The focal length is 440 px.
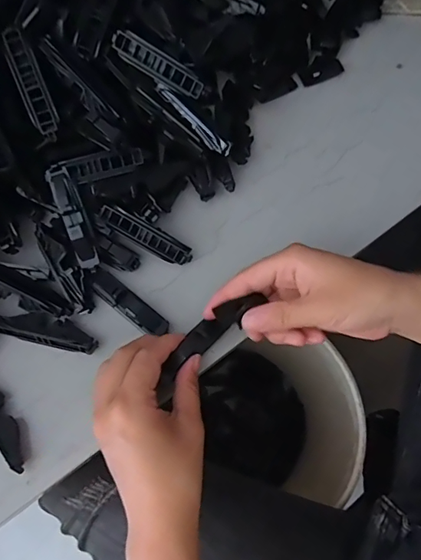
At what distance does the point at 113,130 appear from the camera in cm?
33.4

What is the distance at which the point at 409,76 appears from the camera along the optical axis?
1.398 feet

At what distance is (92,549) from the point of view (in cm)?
41.3

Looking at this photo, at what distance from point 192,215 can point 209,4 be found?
0.561ft

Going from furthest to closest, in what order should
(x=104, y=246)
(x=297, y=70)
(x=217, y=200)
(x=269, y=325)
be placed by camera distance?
(x=297, y=70), (x=217, y=200), (x=104, y=246), (x=269, y=325)

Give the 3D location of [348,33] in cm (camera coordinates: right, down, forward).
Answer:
(13.0, -23.2, 43.2)

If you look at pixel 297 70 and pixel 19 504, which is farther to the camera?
pixel 297 70

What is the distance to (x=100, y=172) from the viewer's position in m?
0.343

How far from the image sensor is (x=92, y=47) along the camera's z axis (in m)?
0.351

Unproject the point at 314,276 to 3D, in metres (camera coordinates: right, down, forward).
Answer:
(0.069, -0.002, 0.294)

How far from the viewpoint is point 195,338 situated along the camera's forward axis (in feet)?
1.064

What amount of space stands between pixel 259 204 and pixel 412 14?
255 millimetres

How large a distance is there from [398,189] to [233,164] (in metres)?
0.147

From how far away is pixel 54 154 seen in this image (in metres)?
0.352

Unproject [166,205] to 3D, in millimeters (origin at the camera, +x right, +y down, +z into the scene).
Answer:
(-36, -59, 363)

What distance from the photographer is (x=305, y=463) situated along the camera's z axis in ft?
2.275

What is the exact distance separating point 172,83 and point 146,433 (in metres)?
0.262

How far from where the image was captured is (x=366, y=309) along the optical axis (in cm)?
28.6

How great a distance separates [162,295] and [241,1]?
0.253 meters

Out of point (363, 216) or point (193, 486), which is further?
point (363, 216)

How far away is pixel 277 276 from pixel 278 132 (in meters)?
0.162

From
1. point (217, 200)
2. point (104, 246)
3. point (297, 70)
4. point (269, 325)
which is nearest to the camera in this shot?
point (269, 325)
